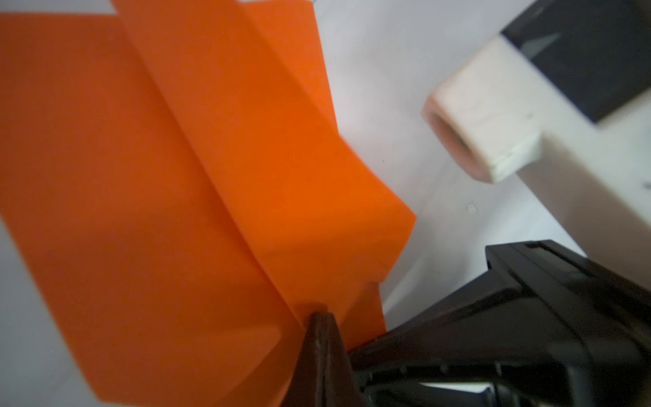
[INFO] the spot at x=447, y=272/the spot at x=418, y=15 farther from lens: spot at x=447, y=272
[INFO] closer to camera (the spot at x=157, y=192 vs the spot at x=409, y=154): spot at x=157, y=192
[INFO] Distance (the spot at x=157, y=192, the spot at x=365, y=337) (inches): 4.0
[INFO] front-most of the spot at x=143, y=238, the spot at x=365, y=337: spot at x=143, y=238
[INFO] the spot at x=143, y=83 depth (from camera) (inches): 2.7
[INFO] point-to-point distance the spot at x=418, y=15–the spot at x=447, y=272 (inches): 5.0
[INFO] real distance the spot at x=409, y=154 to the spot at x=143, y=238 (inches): 4.4
